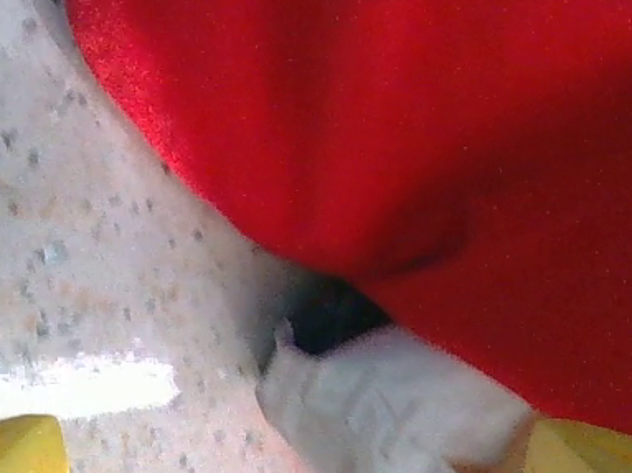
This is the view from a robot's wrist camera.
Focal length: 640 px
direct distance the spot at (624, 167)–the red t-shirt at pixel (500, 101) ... 2.6 centimetres
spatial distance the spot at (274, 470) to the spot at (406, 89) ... 11.5 centimetres
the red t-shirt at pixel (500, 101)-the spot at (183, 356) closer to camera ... the red t-shirt at pixel (500, 101)
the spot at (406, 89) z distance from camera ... 12.1 centimetres
